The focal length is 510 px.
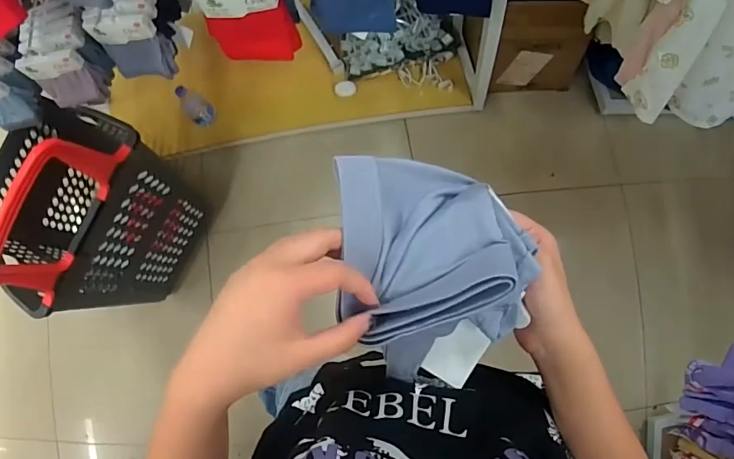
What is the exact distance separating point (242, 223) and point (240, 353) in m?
1.172

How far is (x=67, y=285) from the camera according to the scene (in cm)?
81.1

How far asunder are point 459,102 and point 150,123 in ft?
3.008

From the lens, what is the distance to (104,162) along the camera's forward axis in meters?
0.748

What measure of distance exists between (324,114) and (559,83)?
0.716 metres

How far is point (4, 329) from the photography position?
1.416 metres

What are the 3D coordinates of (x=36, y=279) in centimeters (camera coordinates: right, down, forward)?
(-55.3, 7.2, 72.1)

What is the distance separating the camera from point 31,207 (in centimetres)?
109.6

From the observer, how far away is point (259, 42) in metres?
0.818

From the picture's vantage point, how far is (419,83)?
1.401 m

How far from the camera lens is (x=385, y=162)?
0.347 metres

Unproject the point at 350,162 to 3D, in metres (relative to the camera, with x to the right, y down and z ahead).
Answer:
(-0.010, -0.044, 0.336)

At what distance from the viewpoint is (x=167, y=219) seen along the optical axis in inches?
44.46

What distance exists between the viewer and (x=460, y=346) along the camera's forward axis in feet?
1.173

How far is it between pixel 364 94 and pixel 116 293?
2.804 ft

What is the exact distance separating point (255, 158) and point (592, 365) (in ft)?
4.005

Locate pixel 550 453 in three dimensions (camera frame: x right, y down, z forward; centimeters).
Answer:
(13.9, 14.8, 32.0)

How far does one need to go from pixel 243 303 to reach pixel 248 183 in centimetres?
117.5
